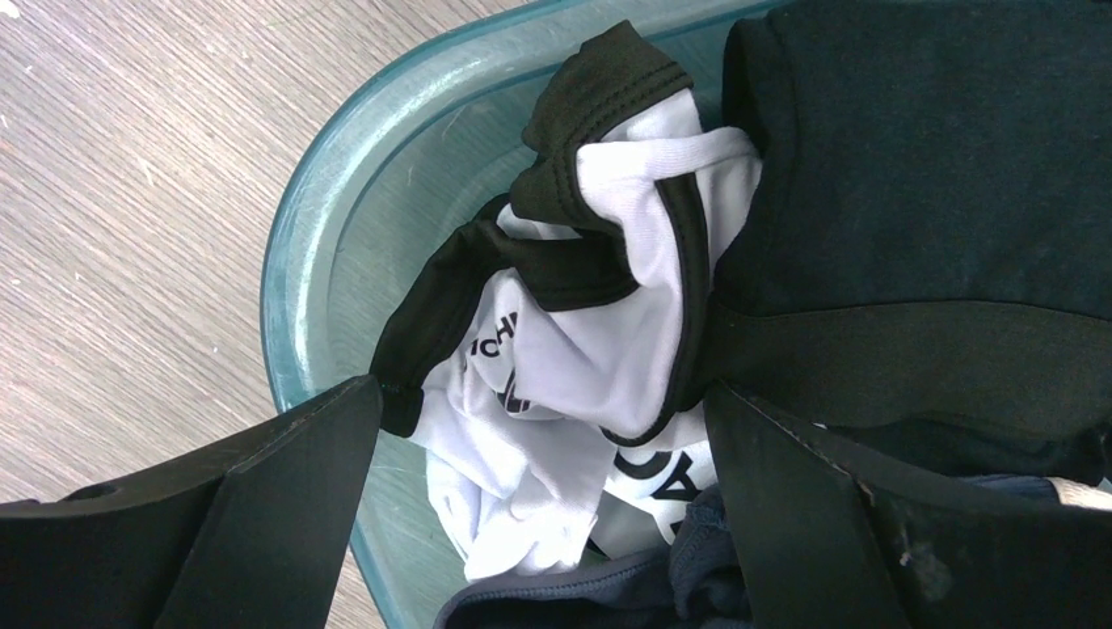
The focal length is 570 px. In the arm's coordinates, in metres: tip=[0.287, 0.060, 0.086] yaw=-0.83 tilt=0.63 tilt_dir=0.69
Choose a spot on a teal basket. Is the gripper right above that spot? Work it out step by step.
Teal basket: pixel (357, 262)
Spot straight below the gripper: (537, 390)
Gap right in the image ~ -0.067 m
Gap up in the image ~ 0.023 m
Image right, in the arm's axes = (cos(yaw), sin(yaw)) = (cos(-0.83), sin(-0.83)) = (0.675, -0.738)
Image up, in the arm's axes = (-sin(yaw), cos(yaw)) = (0.738, 0.675)
Move = gap right * image right + gap up * image up = -0.067 * (0.675, -0.738) + 0.023 * (0.738, 0.675) = (-0.028, 0.065) m
Goal = tip + move = (0.287, 0.060) + (-0.028, 0.065) = (0.259, 0.125) m
Distance to move = sqrt((-0.028)**2 + 0.065**2) = 0.071 m
Lined up (within 0.02 m)? 0.071 >= 0.02, so no
